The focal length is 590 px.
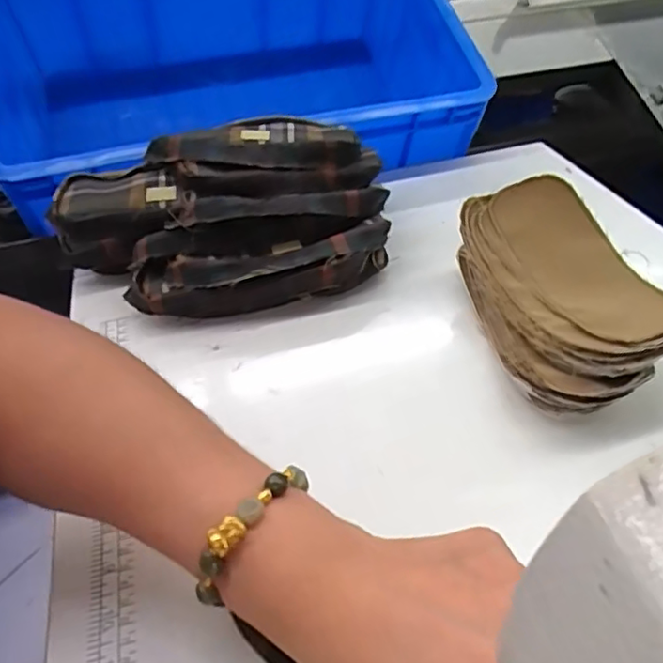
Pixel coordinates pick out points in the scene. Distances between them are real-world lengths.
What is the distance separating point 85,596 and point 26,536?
1.555 feet

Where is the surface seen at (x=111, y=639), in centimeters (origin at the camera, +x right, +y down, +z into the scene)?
(-11.1, 15.5, 29.6)

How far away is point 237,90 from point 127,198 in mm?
416

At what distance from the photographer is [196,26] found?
2.675 ft

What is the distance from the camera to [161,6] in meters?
0.771

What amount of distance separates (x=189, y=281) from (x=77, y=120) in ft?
1.512

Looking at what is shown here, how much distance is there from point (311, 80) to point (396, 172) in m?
0.286

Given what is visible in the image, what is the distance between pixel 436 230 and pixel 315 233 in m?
0.140

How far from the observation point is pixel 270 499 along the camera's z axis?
0.251 meters

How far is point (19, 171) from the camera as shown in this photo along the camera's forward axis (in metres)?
0.534

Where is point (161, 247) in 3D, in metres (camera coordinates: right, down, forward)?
(-0.137, -0.067, 0.474)

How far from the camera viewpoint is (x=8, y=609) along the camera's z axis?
2.172 ft

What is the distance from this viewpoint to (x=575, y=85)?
2004mm

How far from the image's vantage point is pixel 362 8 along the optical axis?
0.850 metres

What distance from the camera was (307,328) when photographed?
1.545ft

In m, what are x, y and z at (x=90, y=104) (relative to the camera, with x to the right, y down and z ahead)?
(-0.338, -0.318, 0.828)

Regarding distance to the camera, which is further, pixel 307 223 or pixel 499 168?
pixel 499 168

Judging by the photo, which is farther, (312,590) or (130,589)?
(130,589)

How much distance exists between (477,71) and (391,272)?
27.3cm

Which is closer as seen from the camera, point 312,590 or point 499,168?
point 312,590

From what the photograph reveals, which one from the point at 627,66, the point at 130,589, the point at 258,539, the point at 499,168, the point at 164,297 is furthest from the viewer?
the point at 627,66

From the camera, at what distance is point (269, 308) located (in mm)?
491

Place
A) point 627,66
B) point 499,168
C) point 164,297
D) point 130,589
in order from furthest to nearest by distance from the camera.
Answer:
point 627,66 > point 499,168 > point 164,297 > point 130,589
